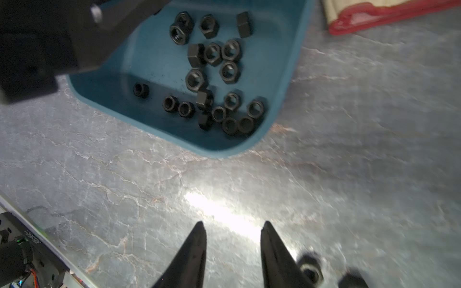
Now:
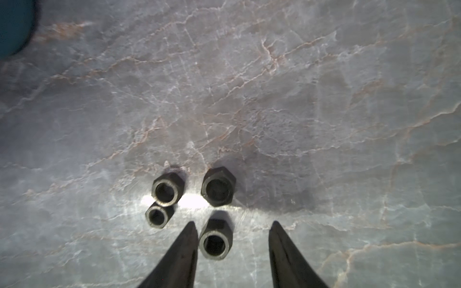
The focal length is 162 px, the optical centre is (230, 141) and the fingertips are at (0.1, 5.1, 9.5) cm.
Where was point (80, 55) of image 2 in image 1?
[277, 146]
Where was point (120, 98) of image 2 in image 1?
[294, 186]
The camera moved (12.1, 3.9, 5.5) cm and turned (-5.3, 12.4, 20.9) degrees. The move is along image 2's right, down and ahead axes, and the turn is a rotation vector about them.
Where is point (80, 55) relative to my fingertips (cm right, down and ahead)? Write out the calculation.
Same point in image 1: (277, 146)
Lens distortion: small
Corrected for the turn = (277, 146) rotated by (5.3, -12.4, -20.9) degrees = (238, 121)
Parallax in x = 238 − 80 = 158 px
Pixels from centre = 238 − 230 = 8 px
Depth = (focal length × move right − pixels from centre × move ahead) ÷ parallax = (162 × 12.1 − 8 × 5.5) ÷ 158 = (1960.2 − 44) ÷ 158 = 1916.2 ÷ 158 = 12.1 cm
Right of the camera ≈ -11.3 cm
Down from the camera ≈ -6.0 cm
From the fingertips = (right, down, depth) − fingertips = (-11.3, -6.0, 12.1) − (0.1, 5.1, 9.5) = (-11.4, -11.1, 2.6) cm
If I closed now, would that point be between the fingertips? no
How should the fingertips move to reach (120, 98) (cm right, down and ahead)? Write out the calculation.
Same point in image 1: (294, 186)
Lens distortion: small
Corrected for the turn = (294, 186) rotated by (5.3, -12.4, -20.9) degrees = (264, 151)
Parallax in x = 264 − 120 = 144 px
Pixels from centre = 264 − 230 = 34 px
Depth = (focal length × move right − pixels from centre × move ahead) ÷ parallax = (162 × 12.1 − 34 × 5.5) ÷ 144 = (1960.2 − 187) ÷ 144 = 1773.2 ÷ 144 = 12.3 cm
Right of the camera ≈ -8.4 cm
Down from the camera ≈ -3.0 cm
From the fingertips = (right, down, depth) − fingertips = (-8.4, -3.0, 12.3) − (0.1, 5.1, 9.5) = (-8.5, -8.1, 2.8) cm
If I closed now, would that point be between the fingertips? no
